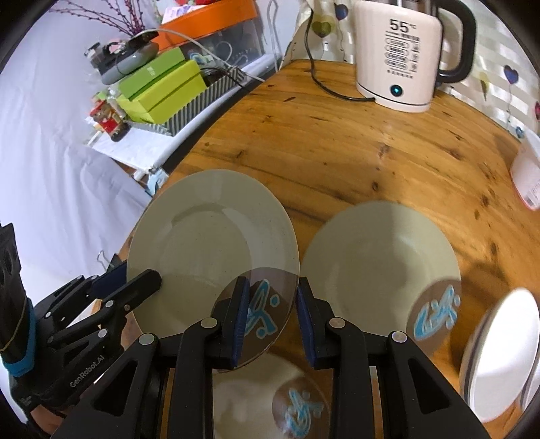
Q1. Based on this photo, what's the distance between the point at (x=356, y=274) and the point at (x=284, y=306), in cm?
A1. ~8.1 cm

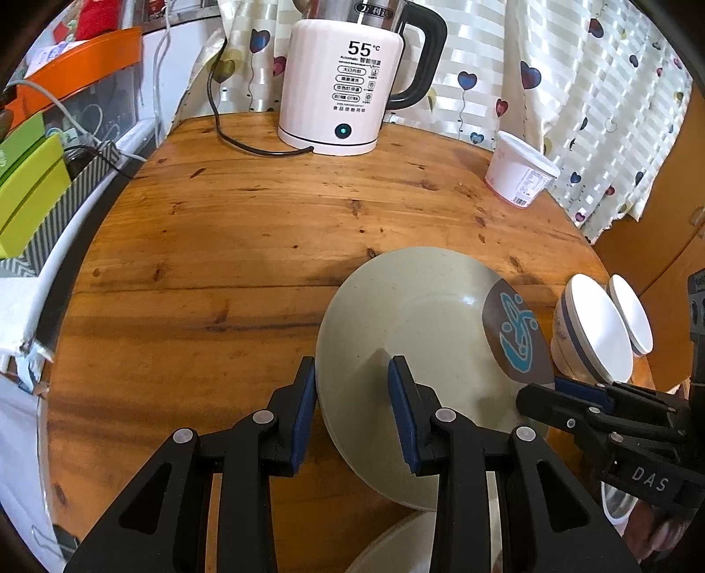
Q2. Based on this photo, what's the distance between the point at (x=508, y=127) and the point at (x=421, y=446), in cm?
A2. ~70.9 cm

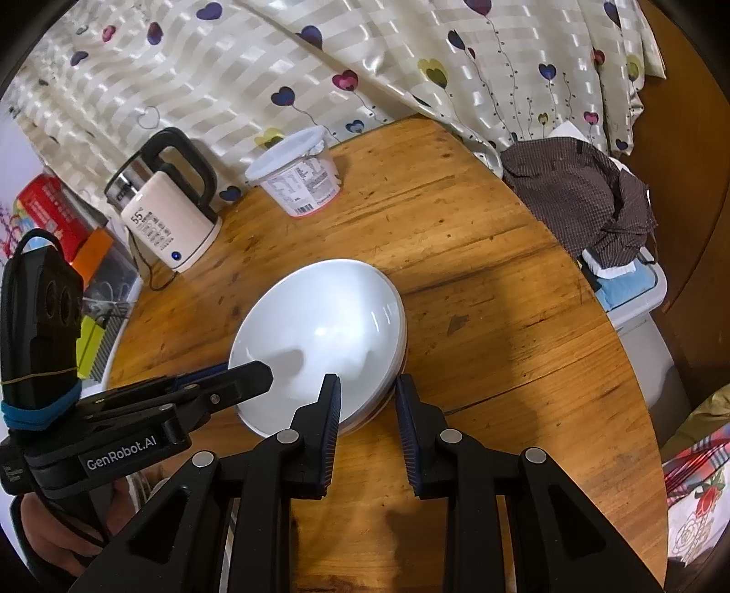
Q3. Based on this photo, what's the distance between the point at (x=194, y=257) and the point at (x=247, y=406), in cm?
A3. ~40.7 cm

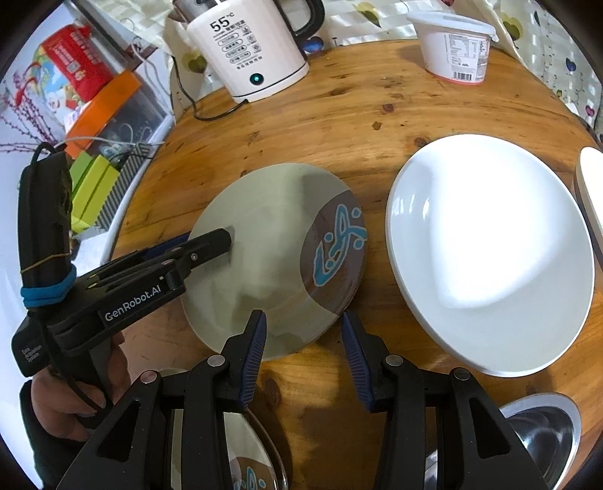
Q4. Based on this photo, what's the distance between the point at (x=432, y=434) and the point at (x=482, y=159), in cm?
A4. ~14.9 cm

